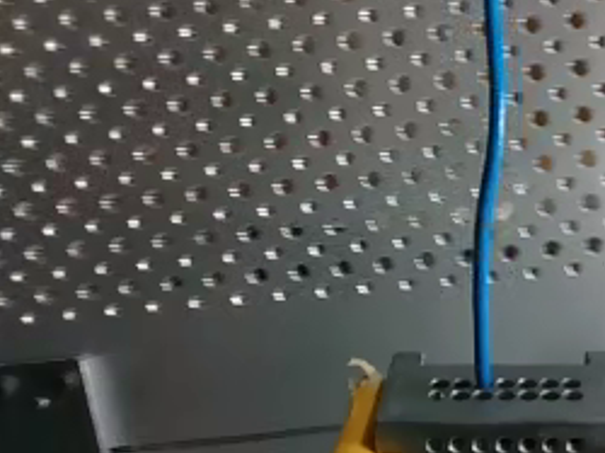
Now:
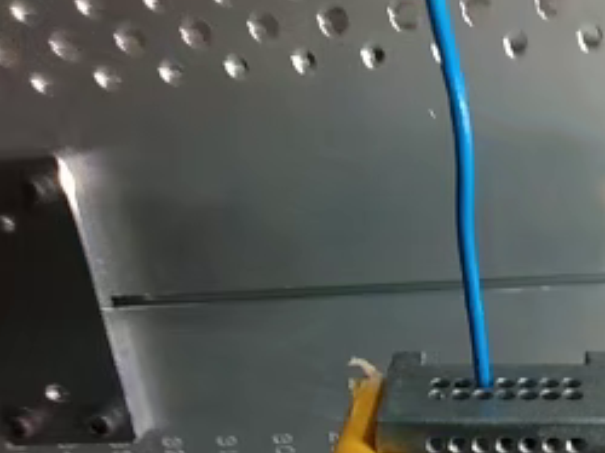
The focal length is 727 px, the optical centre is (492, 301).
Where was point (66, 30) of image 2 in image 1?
[91, 283]
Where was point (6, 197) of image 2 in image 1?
[43, 386]
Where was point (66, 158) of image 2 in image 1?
[86, 359]
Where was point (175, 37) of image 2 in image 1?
[162, 285]
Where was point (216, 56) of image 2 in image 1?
[187, 295]
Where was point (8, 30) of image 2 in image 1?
[51, 284]
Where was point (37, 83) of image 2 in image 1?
[68, 315]
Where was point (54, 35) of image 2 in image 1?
[81, 285]
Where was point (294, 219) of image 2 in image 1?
[235, 390]
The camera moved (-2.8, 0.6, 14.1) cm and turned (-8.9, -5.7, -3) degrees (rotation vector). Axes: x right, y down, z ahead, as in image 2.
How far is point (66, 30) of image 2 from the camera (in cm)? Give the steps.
Match in image 1: (91, 283)
Lens distortion: small
Without the rotation = (91, 283) rotated by (8.9, 5.7, 3) degrees = (179, 154)
Parallax in y = 154 - 30 = 124 px
Pixels from centre = 154 - 301 = -147 px
Depth = (focal length · move down - pixels from centre · move ahead) / parallax = (727 · 0.6 - (-147) · 14.1) / 124 = (436.2 - (-2072.7)) / 124 = 2508.9 / 124 = 20.2 cm
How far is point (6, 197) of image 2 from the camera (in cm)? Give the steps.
Match in image 1: (43, 386)
Lens distortion: small
Without the rotation = (43, 386) rotated by (8.9, 5.7, 3) degrees = (138, 251)
Parallax in x = 138 - 6 = 132 px
Pixels from centre = 138 - 492 = -354 px
Depth = (focal length · move right - pixels from centre · move ahead) / parallax = (727 · (-2.8) - (-354) · 14.1) / 132 = (-2035.6 - (-4991.4)) / 132 = 2955.8 / 132 = 22.4 cm
